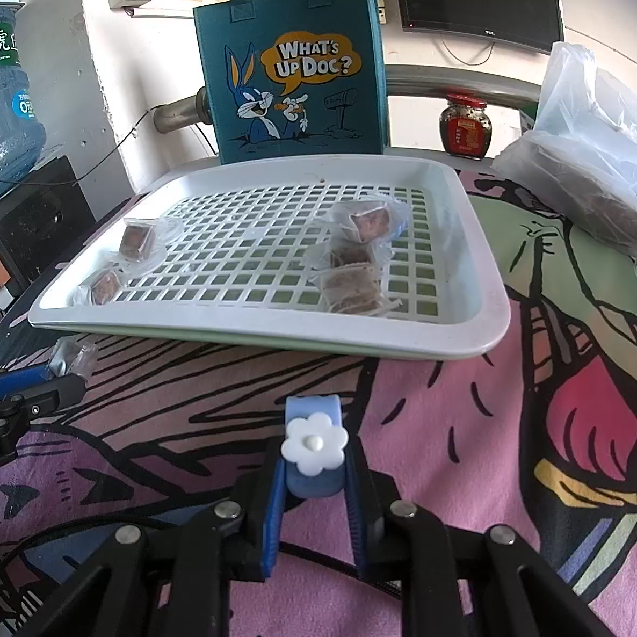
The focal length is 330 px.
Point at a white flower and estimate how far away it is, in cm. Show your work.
Position in the image: (314, 443)
Endpoints: (290, 421), (339, 466)
Size in pixels = √((339 - 290)² + (466 - 421)²) = 67 px
Real size ≈ 2.2 cm
Depth = focal length · real size / size in pixels = 330 · 2.2 / 67 = 10.8 cm
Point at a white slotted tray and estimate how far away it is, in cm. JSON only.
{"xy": [233, 280], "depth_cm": 19.6}
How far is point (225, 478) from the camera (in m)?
0.127
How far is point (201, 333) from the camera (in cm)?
13.5
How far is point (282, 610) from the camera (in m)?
0.090
